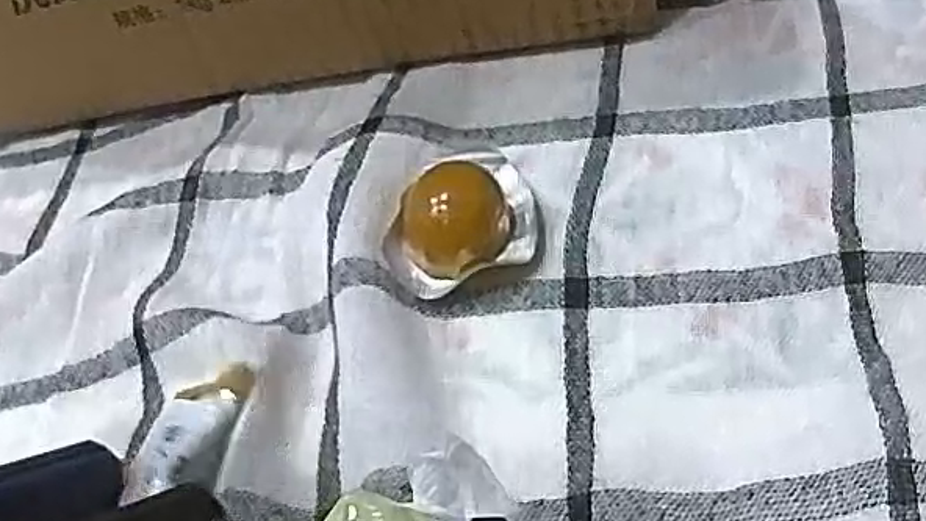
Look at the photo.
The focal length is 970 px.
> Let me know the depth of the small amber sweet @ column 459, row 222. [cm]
21.2
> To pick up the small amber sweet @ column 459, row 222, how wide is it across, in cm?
2.5
